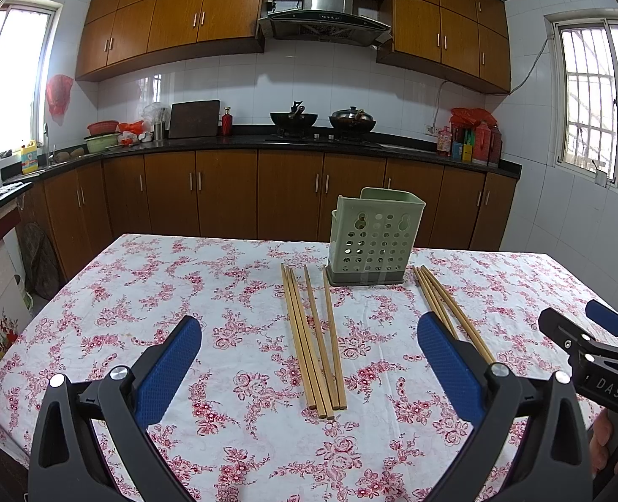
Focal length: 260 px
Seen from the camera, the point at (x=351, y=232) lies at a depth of 37 cm.
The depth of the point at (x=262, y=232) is 161 cm.
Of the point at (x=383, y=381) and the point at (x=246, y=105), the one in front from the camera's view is the point at (x=383, y=381).
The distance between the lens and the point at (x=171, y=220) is 153 cm.
